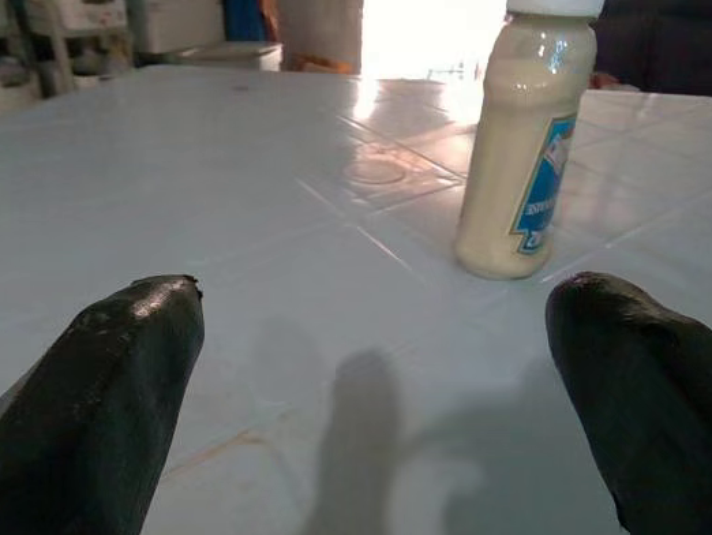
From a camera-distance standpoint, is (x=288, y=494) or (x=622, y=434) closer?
(x=622, y=434)

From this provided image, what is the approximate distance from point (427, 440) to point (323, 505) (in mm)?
44

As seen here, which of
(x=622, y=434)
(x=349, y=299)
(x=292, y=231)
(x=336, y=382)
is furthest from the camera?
(x=292, y=231)

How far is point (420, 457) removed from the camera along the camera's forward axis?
0.185m

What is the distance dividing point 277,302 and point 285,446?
3.50 inches

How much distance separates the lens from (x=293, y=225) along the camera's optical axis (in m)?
0.337

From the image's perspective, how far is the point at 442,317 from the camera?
25.7 cm

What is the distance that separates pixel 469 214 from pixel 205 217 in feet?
0.534

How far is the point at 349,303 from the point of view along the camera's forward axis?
0.264 metres

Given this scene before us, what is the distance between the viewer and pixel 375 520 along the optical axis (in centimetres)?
16.4

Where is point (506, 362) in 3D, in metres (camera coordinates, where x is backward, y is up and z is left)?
(-0.231, -0.039, -0.062)

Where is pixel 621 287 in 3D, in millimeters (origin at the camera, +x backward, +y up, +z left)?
(-91, -3, -43)

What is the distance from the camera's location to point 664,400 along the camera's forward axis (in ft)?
0.228

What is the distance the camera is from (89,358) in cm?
6.7

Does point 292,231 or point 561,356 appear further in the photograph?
point 292,231

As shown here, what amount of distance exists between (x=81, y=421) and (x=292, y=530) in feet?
0.385

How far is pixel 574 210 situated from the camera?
1.230ft

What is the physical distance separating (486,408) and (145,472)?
154 mm

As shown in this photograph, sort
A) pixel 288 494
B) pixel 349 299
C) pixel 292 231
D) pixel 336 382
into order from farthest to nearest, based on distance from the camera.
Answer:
pixel 292 231 > pixel 349 299 > pixel 336 382 > pixel 288 494

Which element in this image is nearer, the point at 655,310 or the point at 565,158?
the point at 655,310

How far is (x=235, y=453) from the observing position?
182 mm

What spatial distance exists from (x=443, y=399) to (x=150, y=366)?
0.151 m

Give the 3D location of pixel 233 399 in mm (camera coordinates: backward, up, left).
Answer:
(-203, -49, 45)
